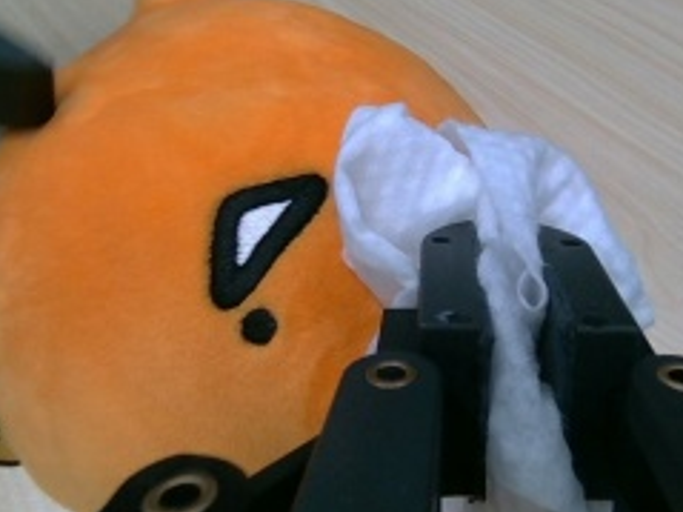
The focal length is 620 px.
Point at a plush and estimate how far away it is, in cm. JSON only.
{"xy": [150, 293], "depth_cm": 10.5}
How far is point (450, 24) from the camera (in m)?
0.32
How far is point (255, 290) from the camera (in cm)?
10.3
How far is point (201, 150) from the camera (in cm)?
13.0
